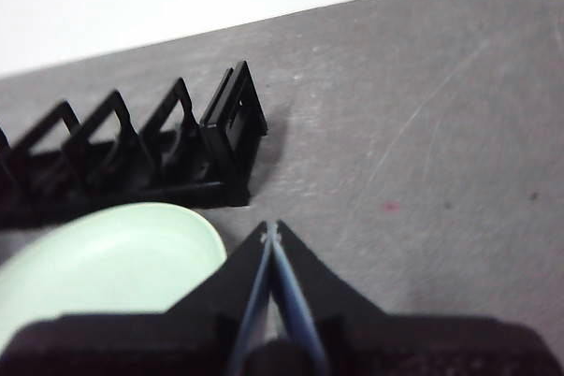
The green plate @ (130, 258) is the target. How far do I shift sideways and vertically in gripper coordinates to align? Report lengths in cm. You'd move 11.1 centimeters to the left and 12.6 centimeters down.
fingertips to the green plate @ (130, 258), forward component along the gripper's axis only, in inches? Close to 6.8 inches.
